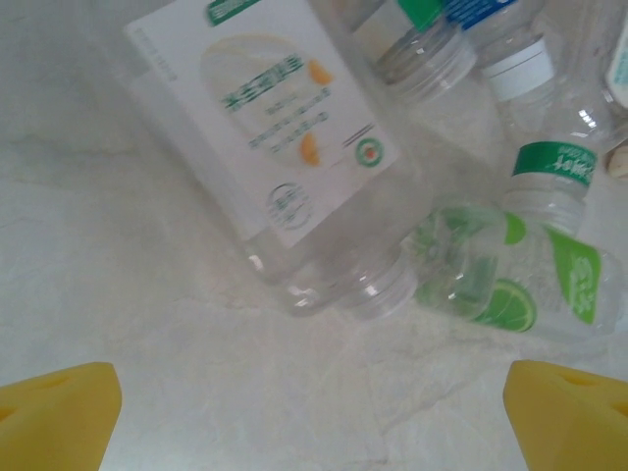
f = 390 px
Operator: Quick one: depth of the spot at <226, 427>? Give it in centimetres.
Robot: 18.0 centimetres
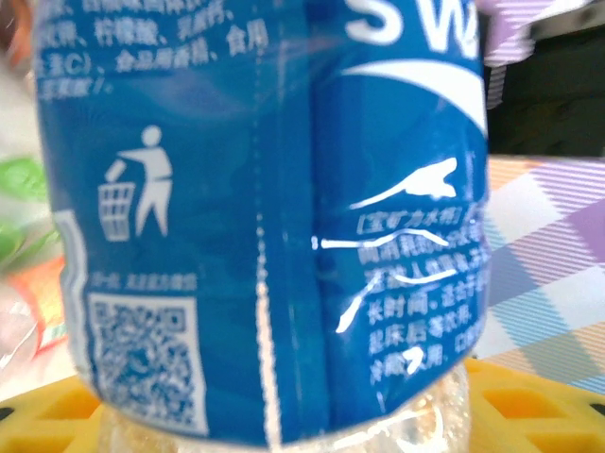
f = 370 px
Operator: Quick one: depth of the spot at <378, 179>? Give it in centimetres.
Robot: 6.0 centimetres
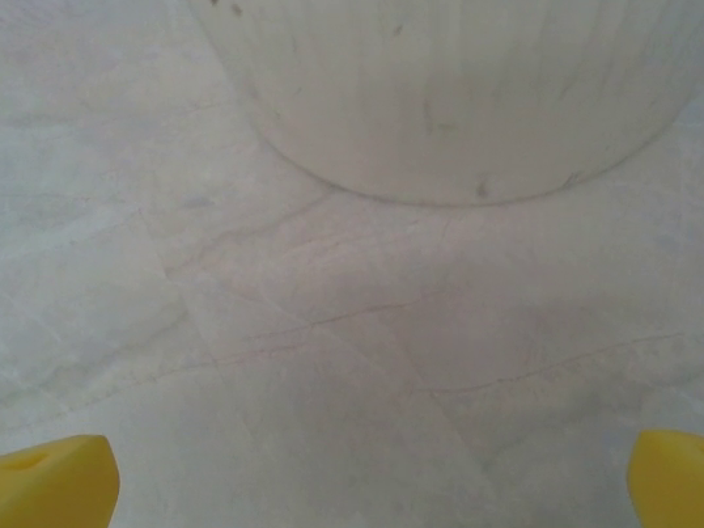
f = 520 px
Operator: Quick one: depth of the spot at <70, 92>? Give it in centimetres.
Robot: 27.5 centimetres
